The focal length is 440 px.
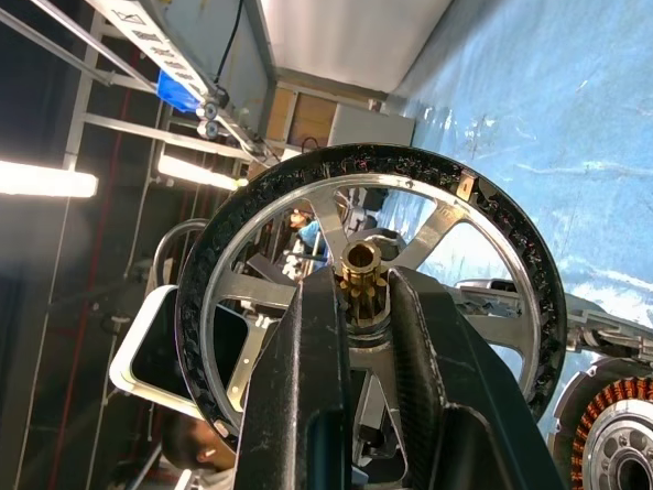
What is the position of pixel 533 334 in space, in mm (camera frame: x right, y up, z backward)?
(51, -22, -108)

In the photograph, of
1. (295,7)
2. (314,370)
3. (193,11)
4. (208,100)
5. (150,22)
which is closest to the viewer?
(314,370)

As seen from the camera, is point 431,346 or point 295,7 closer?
point 431,346

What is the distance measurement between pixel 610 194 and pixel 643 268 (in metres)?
0.057

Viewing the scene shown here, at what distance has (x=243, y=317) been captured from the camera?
0.605 feet

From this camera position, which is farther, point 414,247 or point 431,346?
point 414,247

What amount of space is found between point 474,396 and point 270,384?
2.9cm

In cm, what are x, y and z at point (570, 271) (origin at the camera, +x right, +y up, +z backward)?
(15.4, -1.7, -27.9)

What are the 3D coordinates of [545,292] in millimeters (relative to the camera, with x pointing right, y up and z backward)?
(53, -11, -106)

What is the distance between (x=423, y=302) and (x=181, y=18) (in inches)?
23.86

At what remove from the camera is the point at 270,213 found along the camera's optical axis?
10.5 centimetres

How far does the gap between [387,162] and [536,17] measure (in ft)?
1.463

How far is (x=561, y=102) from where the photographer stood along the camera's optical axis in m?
0.347

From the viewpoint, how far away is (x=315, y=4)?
988 millimetres

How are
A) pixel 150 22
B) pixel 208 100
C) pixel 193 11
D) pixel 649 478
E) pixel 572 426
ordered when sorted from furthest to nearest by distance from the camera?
pixel 208 100 → pixel 193 11 → pixel 150 22 → pixel 572 426 → pixel 649 478

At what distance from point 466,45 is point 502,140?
0.325 meters

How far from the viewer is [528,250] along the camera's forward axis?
0.104m

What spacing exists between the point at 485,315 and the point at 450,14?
36.05 inches

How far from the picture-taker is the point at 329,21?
3.476 ft

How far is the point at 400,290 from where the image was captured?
3.39 inches

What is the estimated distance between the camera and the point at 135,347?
171 mm

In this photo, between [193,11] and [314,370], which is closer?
[314,370]

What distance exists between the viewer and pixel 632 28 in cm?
28.5
